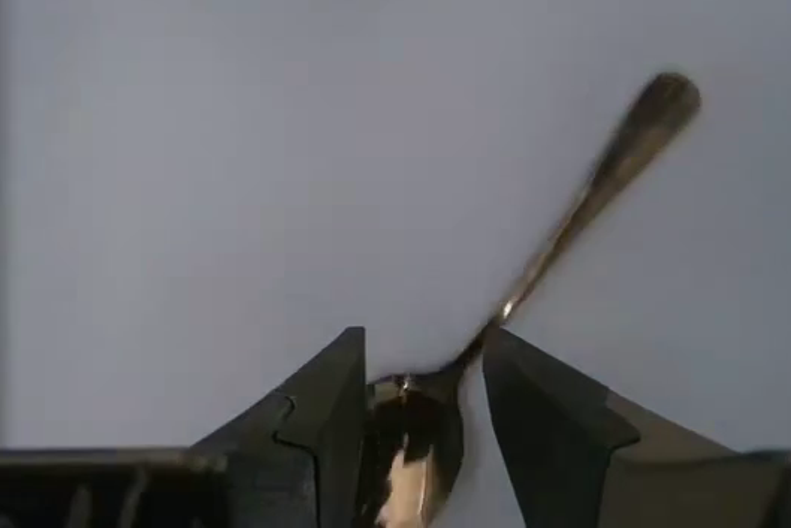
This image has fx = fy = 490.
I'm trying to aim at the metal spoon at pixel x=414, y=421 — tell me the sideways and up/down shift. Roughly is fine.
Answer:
0.00 m left and 0.03 m down.
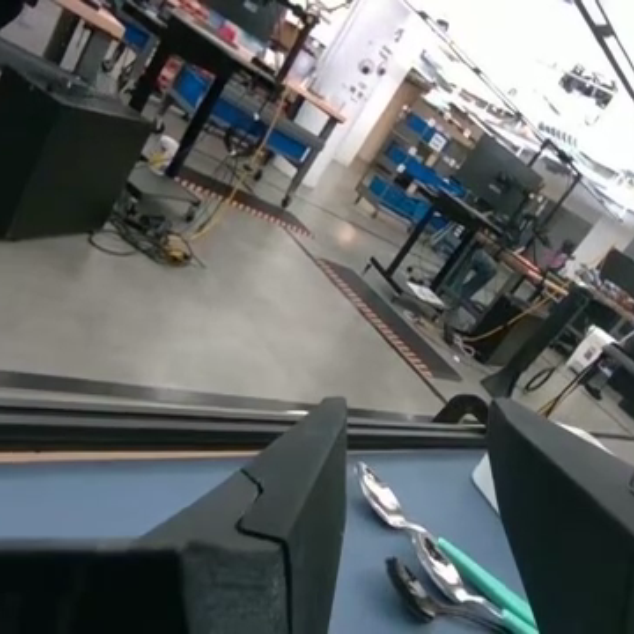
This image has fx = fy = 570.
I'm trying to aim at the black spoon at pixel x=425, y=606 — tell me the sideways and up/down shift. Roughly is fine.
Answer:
0.02 m right and 0.23 m down.
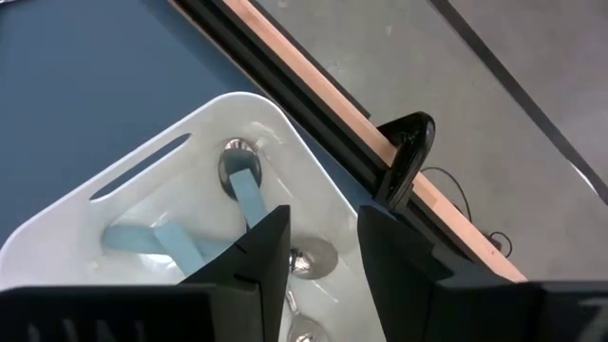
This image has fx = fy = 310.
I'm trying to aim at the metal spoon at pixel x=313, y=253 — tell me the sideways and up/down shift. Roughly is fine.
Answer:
0.00 m left and 0.08 m down.
